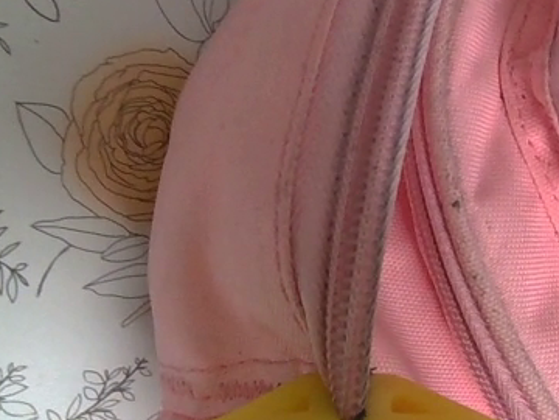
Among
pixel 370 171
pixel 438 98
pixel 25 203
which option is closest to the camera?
pixel 370 171

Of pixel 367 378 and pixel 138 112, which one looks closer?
pixel 367 378

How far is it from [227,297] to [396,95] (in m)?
0.050

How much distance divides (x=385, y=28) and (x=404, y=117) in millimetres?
12

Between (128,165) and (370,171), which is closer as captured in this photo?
(370,171)

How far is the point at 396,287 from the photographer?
103mm

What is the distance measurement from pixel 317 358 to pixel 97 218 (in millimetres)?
72

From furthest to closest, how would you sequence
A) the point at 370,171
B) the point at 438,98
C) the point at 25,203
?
the point at 25,203, the point at 438,98, the point at 370,171

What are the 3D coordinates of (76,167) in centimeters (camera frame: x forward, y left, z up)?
(13.2, 4.3, 0.9)

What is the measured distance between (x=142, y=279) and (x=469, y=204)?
78 mm

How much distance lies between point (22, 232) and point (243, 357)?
0.054 m

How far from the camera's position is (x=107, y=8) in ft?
0.428

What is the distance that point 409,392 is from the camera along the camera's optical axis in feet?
0.269

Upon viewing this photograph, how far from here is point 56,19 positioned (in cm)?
12.6

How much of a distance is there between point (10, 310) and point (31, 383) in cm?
1.7

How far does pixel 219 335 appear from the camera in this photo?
113 millimetres

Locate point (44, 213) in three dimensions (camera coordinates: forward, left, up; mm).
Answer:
(131, 48, -1)

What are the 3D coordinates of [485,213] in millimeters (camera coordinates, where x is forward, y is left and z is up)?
(103, -36, -1)

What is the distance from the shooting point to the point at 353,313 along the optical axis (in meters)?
0.079

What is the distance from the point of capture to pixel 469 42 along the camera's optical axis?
10.5 cm

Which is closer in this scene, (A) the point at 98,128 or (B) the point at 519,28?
(B) the point at 519,28

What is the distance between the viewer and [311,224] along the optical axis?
0.268ft

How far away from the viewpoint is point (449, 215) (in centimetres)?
10.1
